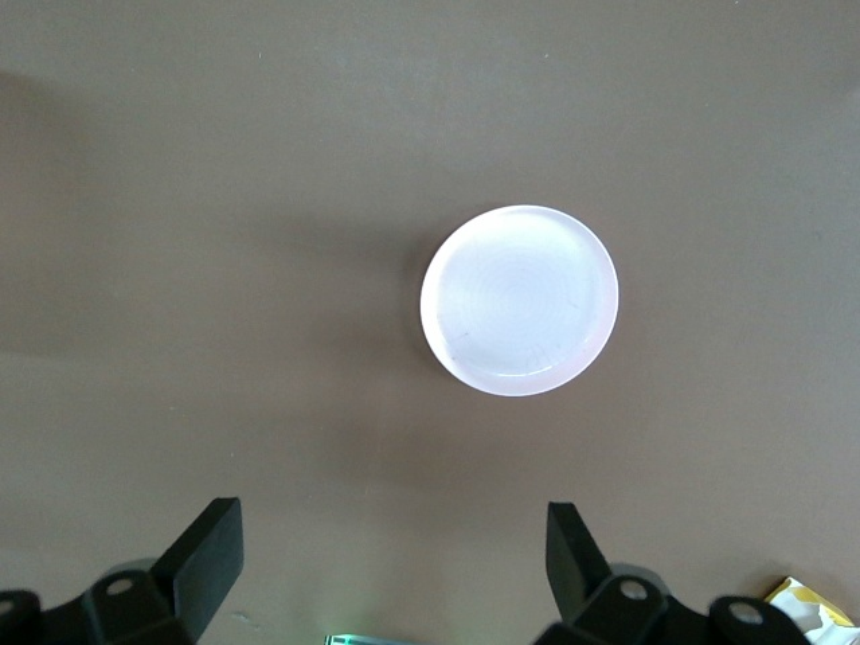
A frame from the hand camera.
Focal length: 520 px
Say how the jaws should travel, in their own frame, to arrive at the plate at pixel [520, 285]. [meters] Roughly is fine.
0.10 m right / 0.06 m up / 0.34 m forward
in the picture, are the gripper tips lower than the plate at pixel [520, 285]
yes
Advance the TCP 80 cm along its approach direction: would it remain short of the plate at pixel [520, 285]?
no
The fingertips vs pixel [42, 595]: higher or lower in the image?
higher
